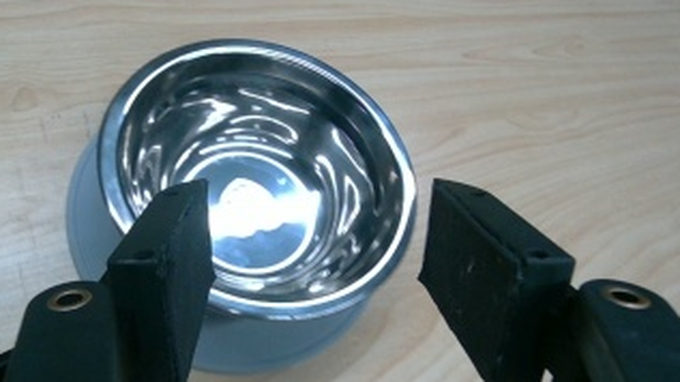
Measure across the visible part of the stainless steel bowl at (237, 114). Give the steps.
Physical span ≈ 13.6 cm
Edges: (148, 62), (370, 295)
Apparent span = √((370 − 148)² + (295 − 62)²) = 322 px
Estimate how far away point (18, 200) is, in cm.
21.1
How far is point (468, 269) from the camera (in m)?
0.093
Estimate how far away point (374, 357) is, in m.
0.228
